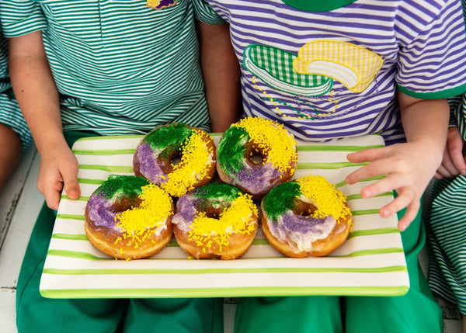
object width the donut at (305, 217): 0.092 meters
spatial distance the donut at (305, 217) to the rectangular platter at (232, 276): 0.096 meters
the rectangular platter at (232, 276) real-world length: 0.354 meters
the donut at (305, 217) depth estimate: 0.662 meters
